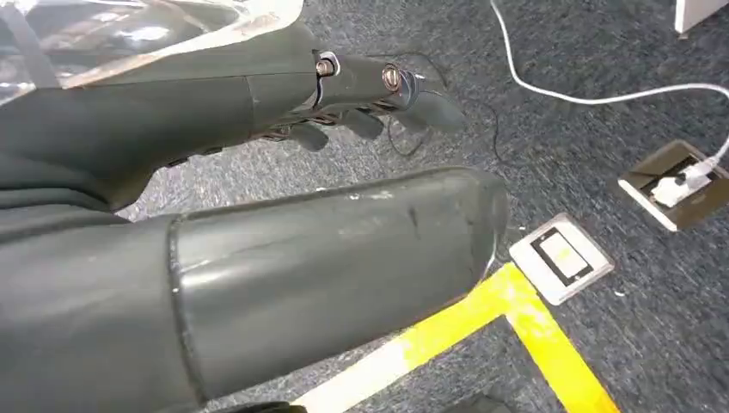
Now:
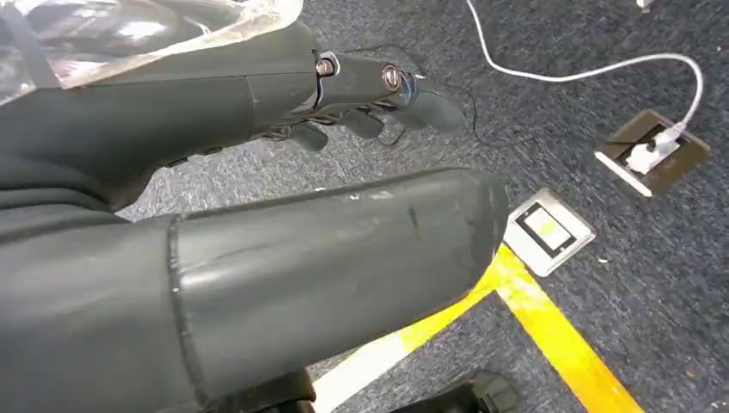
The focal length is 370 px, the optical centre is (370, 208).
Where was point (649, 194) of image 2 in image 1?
[674, 228]
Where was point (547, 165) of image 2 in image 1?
[567, 189]
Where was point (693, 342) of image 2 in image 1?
[711, 390]
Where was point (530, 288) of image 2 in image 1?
[541, 316]
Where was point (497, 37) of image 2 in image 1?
[525, 52]
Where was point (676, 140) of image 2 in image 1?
[708, 175]
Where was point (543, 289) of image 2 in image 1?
[554, 318]
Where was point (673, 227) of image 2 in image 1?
[697, 266]
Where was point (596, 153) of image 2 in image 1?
[620, 181]
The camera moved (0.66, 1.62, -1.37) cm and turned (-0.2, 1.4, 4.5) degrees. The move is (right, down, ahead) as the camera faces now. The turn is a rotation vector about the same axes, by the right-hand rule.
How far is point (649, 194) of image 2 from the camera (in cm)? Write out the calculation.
Same point in image 1: (674, 228)
Lens distortion: small
With the camera's turn undone = (674, 228) rotated by (0.2, -1.4, -4.5) degrees = (660, 203)
Disparity in x = 660 - 649 = 11 px
Pixels from centre = 660 - 370 = 290 px
Depth = (focal length * move right - pixels from centre * move ahead) / disparity = (370 * 0.66 - 290 * (-1.37)) / 11 = (244.2 - (-397.3)) / 11 = 641.5 / 11 = 58.3 cm
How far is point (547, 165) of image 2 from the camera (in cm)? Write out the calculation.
Same point in image 1: (567, 189)
Lens distortion: small
With the camera's turn undone = (567, 189) rotated by (0.2, -1.4, -4.5) degrees = (553, 173)
Disparity in y = 173 - 165 = 8 px, too small to triangulate
Estimated depth ~ 64.9 cm
